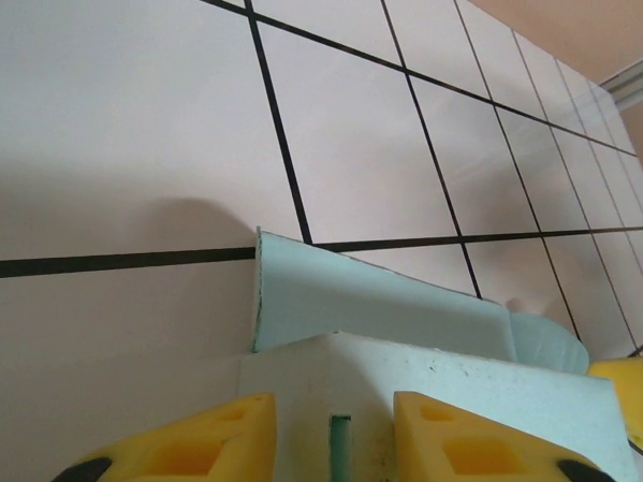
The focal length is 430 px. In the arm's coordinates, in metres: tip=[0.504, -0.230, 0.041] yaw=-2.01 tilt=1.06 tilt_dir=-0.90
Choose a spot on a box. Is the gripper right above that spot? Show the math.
Box: pixel (380, 301)
Going straight down, the gripper lands at: (330, 414)
Error right in the image: about 0.051 m
Error up in the image: about 0.047 m
Image right, in the arm's axes = (cos(yaw), sin(yaw)) = (cos(-2.01), sin(-2.01)) = (-0.425, -0.905)
Image up, in the arm's axes = (-sin(yaw), cos(yaw)) = (0.905, -0.425)
Move = error right * image right + error up * image up = 0.051 * (-0.425, -0.905) + 0.047 * (0.905, -0.425) = (0.021, -0.066) m
Target = tip + move = (0.504, -0.230) + (0.021, -0.066) = (0.525, -0.296) m
Length of the move = sqrt(0.021^2 + (-0.066)^2) = 0.069 m
Lined up (within 0.02 m)? 0.069 >= 0.02, so no
